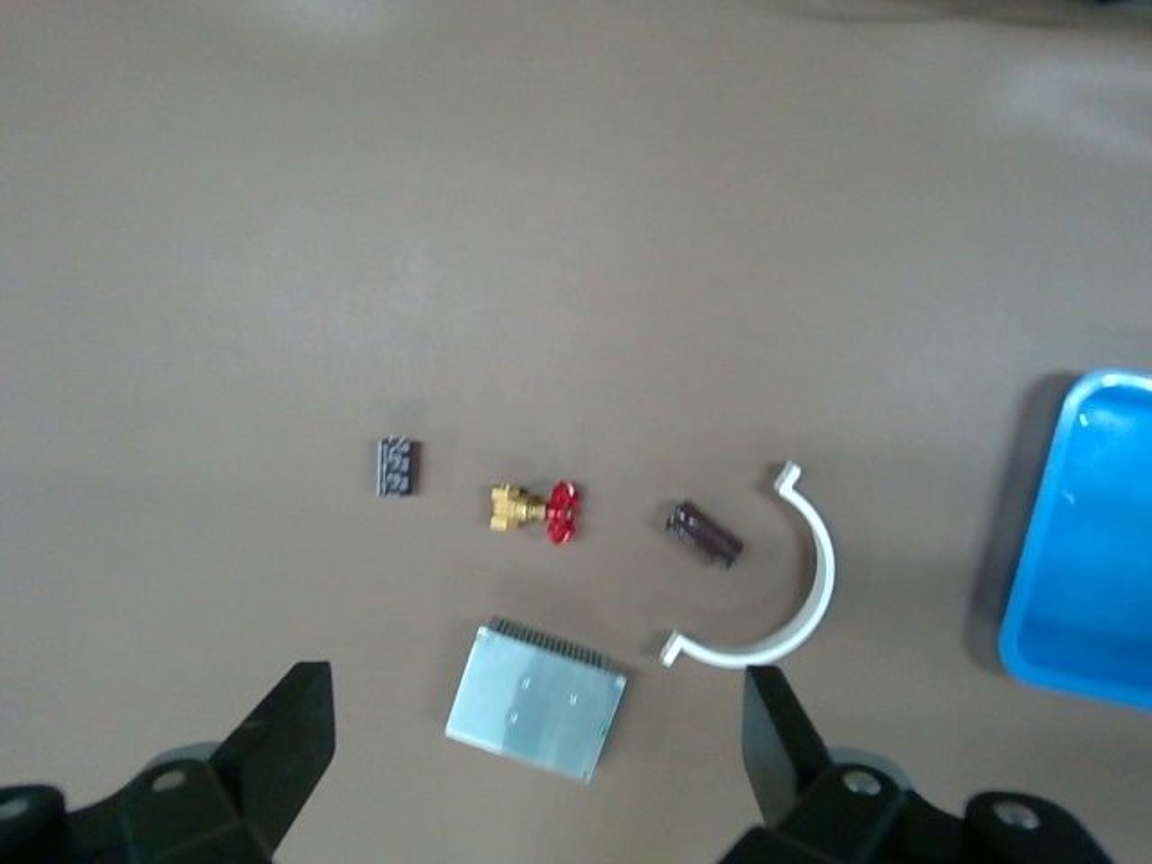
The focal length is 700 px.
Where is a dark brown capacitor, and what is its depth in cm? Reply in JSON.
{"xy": [702, 533], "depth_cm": 57.5}
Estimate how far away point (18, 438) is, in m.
0.62
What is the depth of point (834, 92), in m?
0.56
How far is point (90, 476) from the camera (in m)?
0.62
